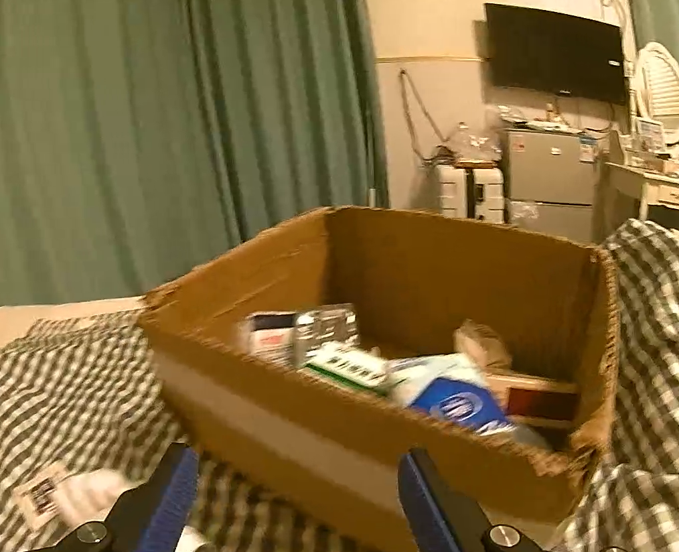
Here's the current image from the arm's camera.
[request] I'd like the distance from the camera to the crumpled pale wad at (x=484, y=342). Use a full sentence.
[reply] The crumpled pale wad at (x=484, y=342) has a depth from the camera of 35.3 cm.
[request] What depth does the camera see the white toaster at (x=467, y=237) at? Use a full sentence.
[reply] I don't see a white toaster.
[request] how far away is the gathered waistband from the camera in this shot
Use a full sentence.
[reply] This photo doesn't show any gathered waistband.
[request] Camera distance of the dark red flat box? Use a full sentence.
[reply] The distance from the camera to the dark red flat box is 23.6 cm.
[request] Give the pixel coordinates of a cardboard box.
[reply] (x=367, y=433)
